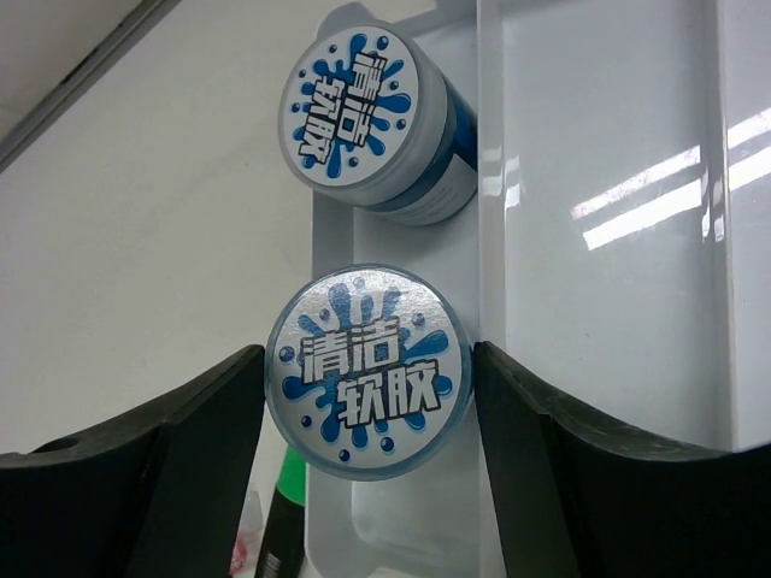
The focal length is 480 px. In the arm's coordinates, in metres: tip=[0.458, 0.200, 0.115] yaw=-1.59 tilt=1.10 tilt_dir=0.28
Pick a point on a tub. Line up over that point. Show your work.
Tub: pixel (368, 372)
Spot straight below the gripper: (371, 354)
Error right in the image ≈ 0.009 m
Error up in the image ≈ -0.006 m
Image right, in the arm's axes = (cos(yaw), sin(yaw)) = (cos(-1.59), sin(-1.59)) = (-0.019, -1.000)
Image up, in the arm's axes = (-sin(yaw), cos(yaw)) = (1.000, -0.019)
Move = error right × image right + error up × image up = 0.009 × (-0.019, -1.000) + (-0.006) × (1.000, -0.019) = (-0.006, -0.009) m
Goal = tip + move = (0.458, 0.200) + (-0.006, -0.009) = (0.452, 0.191) m
Length of the move = √((-0.006)² + (-0.009)²) = 0.011 m
Already lined up (within 0.02 m)? 0.011 < 0.02, so yes
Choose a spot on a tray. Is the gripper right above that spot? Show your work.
Tray: pixel (602, 241)
Spot straight below the gripper: (371, 354)
Error right in the image ≈ 0.061 m
Error up in the image ≈ 0.045 m
Image right, in the arm's axes = (cos(yaw), sin(yaw)) = (cos(-1.59), sin(-1.59)) = (-0.019, -1.000)
Image up, in the arm's axes = (-sin(yaw), cos(yaw)) = (1.000, -0.019)
Move = error right × image right + error up × image up = 0.061 × (-0.019, -1.000) + 0.045 × (1.000, -0.019) = (0.044, -0.062) m
Goal = tip + move = (0.458, 0.200) + (0.044, -0.062) = (0.502, 0.138) m
Length of the move = √(0.044² + (-0.062)²) = 0.076 m
Lined up (within 0.02 m)? 0.076 ≥ 0.02, so no
